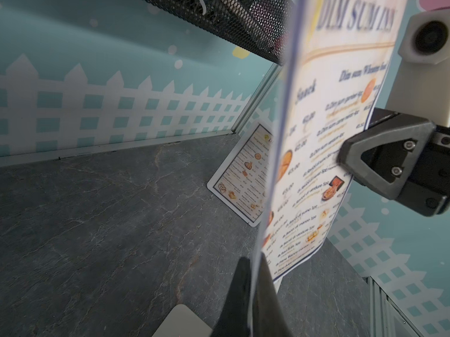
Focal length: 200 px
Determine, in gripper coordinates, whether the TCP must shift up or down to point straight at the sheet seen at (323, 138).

Move up.

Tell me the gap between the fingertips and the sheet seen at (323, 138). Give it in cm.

My estimate: 7.1 centimeters.

